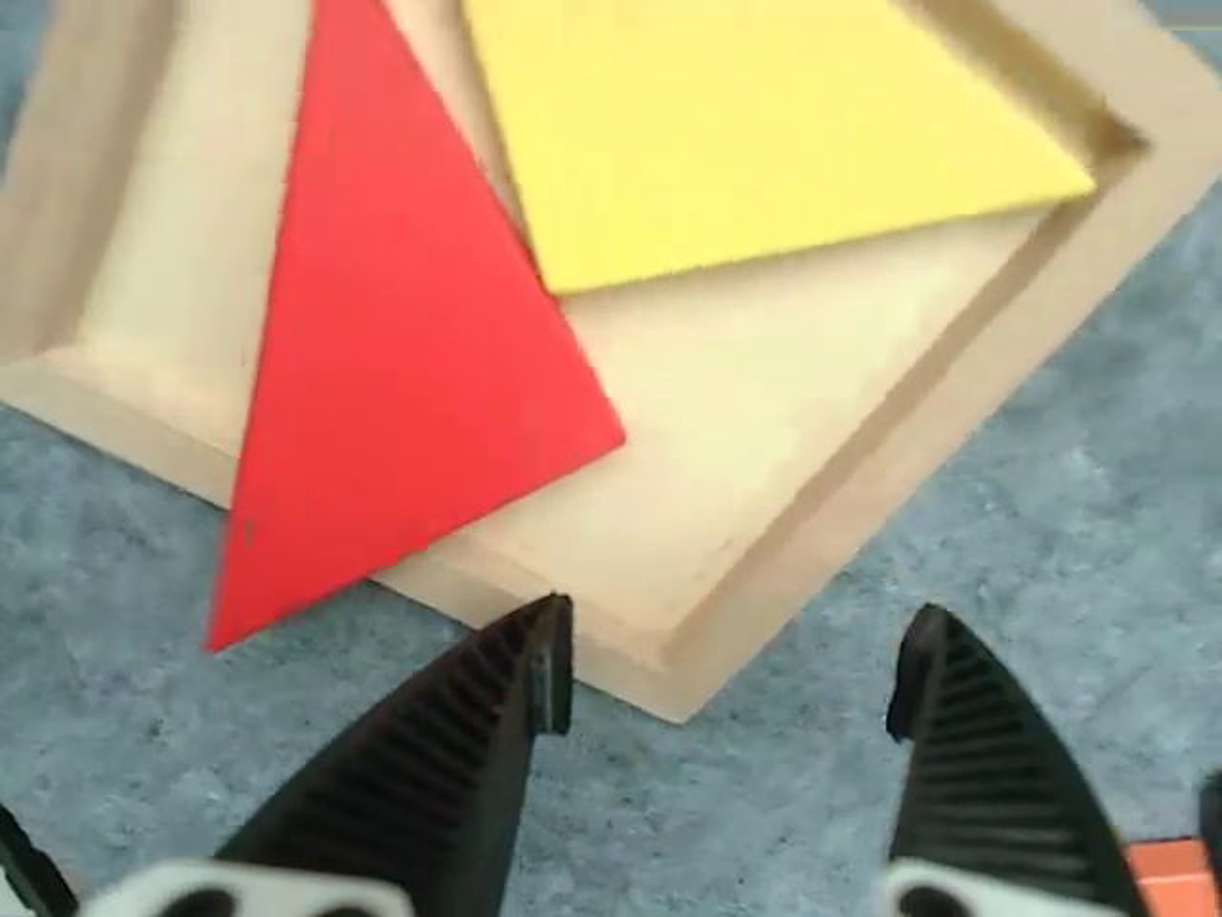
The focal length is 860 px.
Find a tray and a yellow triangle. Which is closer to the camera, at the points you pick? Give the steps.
Tray: at (898, 461), depth ≈ 12.3 cm
Yellow triangle: at (745, 115), depth ≈ 9.9 cm
Compare the depths: 9.9 < 12.3
Closer: yellow triangle
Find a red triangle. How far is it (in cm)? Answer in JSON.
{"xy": [394, 362], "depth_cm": 11.3}
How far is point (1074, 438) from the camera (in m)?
0.132
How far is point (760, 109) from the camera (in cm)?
9.8
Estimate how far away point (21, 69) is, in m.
0.105
